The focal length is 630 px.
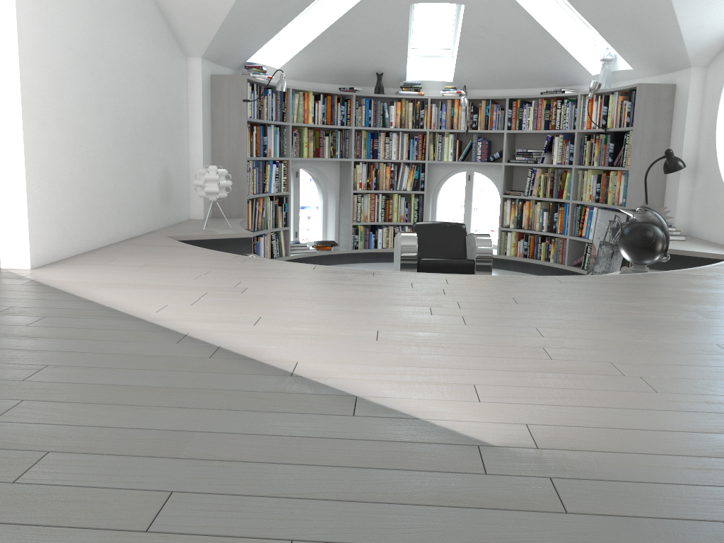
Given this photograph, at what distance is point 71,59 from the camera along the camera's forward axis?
3675 millimetres

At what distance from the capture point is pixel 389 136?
7.72 metres

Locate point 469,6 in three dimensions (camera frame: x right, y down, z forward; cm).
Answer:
(113, -259, 659)

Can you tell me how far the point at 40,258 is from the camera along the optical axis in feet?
11.3

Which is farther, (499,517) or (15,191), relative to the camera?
(15,191)

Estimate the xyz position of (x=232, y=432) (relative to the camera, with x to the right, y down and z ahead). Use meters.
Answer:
(-0.31, 0.42, 1.48)

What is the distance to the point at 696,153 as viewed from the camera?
557 cm

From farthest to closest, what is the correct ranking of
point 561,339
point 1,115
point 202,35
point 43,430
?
point 202,35
point 1,115
point 561,339
point 43,430

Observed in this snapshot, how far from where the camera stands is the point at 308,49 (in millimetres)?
6834

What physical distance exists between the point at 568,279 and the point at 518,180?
4.41 metres

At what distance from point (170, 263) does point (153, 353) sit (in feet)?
5.49

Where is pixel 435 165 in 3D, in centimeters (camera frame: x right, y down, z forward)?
(94, -112, 805)

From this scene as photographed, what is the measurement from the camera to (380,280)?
329cm

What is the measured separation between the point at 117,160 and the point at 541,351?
10.9ft

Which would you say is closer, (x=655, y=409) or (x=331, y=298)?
(x=655, y=409)

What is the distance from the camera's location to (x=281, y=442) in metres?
1.43

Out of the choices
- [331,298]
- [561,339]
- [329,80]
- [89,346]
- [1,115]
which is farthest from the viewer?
[329,80]

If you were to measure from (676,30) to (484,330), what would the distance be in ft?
12.9

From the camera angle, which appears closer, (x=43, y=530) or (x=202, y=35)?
(x=43, y=530)

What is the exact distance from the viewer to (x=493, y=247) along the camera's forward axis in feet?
26.6

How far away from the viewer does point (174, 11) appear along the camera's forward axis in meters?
5.04

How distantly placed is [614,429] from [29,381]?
5.16ft

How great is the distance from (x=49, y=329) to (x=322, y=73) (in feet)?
18.6
